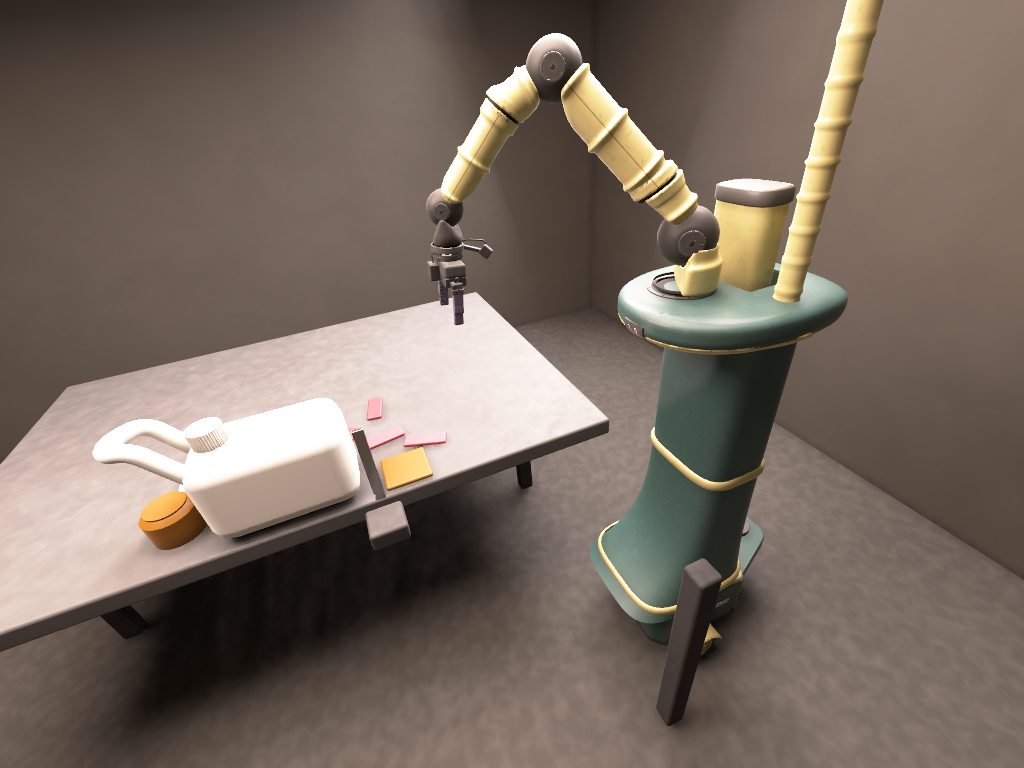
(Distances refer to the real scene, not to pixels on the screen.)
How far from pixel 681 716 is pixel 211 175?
10.570ft

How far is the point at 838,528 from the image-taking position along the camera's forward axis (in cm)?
179.8

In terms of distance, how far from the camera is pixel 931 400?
5.471 ft

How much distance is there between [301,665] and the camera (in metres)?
1.529

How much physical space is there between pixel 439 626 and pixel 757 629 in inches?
43.47

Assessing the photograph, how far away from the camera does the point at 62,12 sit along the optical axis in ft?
6.417

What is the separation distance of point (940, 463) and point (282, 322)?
11.412 feet

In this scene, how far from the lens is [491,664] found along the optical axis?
4.850 feet

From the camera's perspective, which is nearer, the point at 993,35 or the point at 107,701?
the point at 993,35

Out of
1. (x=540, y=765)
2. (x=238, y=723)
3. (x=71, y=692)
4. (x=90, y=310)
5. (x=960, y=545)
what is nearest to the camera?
(x=540, y=765)

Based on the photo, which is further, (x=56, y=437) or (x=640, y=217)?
(x=640, y=217)

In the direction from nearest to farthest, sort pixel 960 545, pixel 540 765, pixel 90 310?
1. pixel 540 765
2. pixel 960 545
3. pixel 90 310

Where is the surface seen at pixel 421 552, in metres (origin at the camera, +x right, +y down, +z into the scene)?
(-0.385, 0.717, 1.875)

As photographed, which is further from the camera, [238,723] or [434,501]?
[434,501]

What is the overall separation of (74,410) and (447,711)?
1.783m

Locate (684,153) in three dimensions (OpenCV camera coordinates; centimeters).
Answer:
(95.1, -127.0, 242.8)

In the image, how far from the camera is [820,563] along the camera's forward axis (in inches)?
66.05

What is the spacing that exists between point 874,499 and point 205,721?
2.656 metres

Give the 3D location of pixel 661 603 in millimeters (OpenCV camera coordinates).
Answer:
(443, 651, 1307)

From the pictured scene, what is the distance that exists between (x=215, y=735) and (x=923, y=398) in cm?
273.0

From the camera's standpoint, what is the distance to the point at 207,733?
1.381 meters

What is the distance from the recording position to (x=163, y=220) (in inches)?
95.85

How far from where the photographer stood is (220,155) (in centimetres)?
239.7
